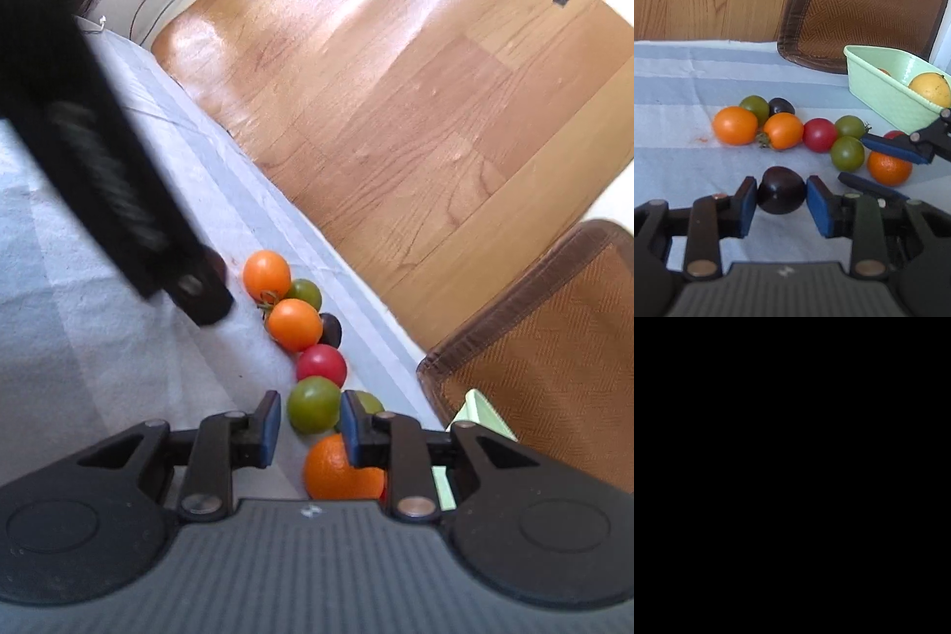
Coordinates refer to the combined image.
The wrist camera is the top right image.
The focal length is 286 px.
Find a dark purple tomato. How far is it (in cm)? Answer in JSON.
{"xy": [780, 196], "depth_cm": 14.3}
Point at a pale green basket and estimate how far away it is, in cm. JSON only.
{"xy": [878, 84], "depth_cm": 31.4}
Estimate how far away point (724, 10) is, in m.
0.406
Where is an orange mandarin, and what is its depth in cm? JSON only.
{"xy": [889, 171], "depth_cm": 21.1}
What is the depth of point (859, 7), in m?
0.465
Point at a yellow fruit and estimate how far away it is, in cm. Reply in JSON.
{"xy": [930, 88], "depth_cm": 32.3}
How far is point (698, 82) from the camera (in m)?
0.303
